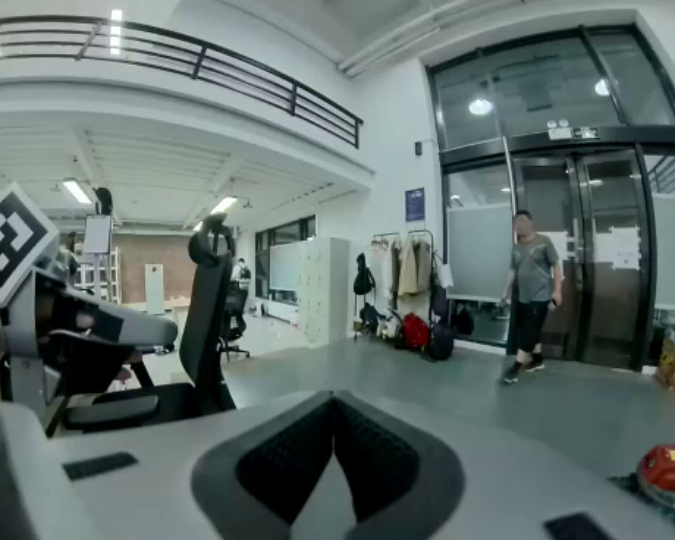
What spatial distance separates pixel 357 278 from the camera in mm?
3370

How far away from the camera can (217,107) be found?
1.795 meters

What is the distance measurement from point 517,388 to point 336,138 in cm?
362.8

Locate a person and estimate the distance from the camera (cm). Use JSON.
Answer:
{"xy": [530, 294], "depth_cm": 177.9}

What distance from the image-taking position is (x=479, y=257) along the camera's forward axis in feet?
8.941

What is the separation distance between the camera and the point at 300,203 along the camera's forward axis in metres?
4.883

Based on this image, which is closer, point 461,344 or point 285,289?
point 461,344

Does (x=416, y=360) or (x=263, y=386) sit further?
(x=416, y=360)

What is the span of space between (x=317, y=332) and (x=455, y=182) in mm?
3287

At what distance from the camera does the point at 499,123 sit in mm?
2381

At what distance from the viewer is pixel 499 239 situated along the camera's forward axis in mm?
2527

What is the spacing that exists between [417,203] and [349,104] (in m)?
2.414

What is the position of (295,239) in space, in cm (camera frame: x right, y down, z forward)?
(-109.0, -79.4, 570.5)

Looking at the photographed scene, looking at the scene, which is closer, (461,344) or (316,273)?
(461,344)

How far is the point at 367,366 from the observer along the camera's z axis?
2.318 m

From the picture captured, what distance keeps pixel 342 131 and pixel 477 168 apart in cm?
219.9

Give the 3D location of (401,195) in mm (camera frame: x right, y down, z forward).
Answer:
(954, -1113, 3177)

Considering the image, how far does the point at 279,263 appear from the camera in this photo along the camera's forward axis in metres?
6.256
